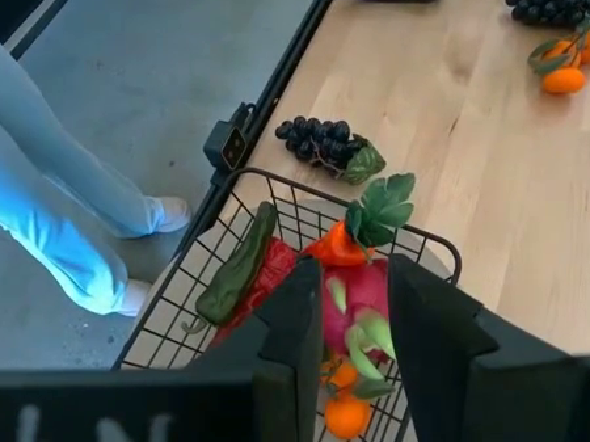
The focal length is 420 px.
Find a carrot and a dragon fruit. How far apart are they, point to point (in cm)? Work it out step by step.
Carrot: at (338, 243), depth ~ 35.1 cm
Dragon fruit: at (346, 314), depth ~ 34.1 cm
Offset across the image ~ 5.7 cm
Depth offset = 35.1 - 34.1 = 1.0 cm
Straight-line distance = sqrt(offset across the image**2 + depth offset**2) = sqrt(5.7**2 + 1.0**2) = 5.8 cm
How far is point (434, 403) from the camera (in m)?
0.075
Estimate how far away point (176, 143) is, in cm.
166.3
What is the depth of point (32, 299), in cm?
139.4
